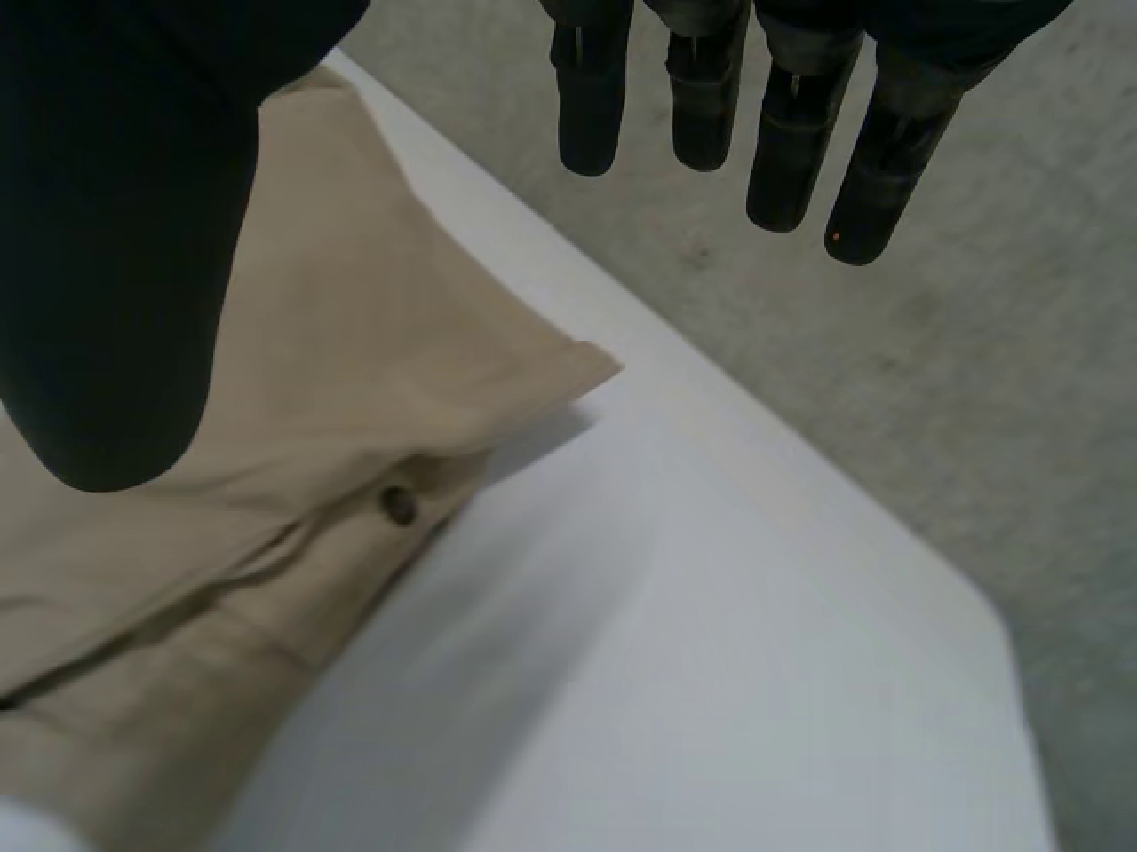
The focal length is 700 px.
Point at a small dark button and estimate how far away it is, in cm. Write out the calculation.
Position in the image: (400, 506)
Endpoints: (389, 486), (408, 524)
Span in the image = √((408 − 389)² + (524 − 486)²) = 42 px
Physical span ≈ 2.0 cm
Distance = focal length × physical span / span in the image = 700 × 2.0 / 42 = 33.3 cm
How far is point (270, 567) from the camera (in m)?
0.269
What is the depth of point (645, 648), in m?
0.353
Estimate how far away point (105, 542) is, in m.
0.244
